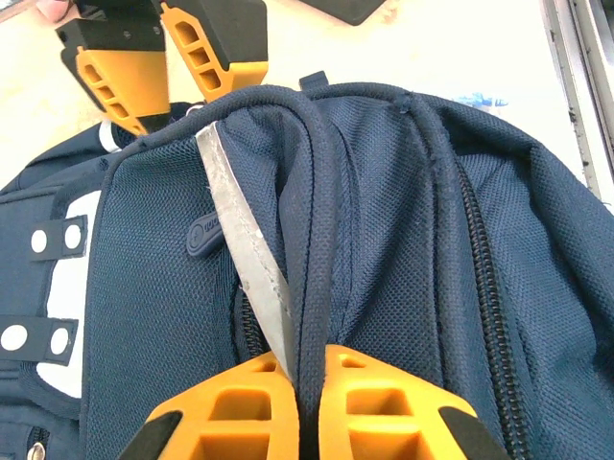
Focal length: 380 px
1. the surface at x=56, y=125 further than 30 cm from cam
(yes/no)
yes
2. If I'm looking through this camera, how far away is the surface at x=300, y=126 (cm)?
10 cm
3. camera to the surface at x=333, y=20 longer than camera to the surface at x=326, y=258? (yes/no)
yes
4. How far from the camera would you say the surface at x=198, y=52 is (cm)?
18 cm
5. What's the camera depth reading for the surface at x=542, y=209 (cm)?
14 cm
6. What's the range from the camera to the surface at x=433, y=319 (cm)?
9 cm
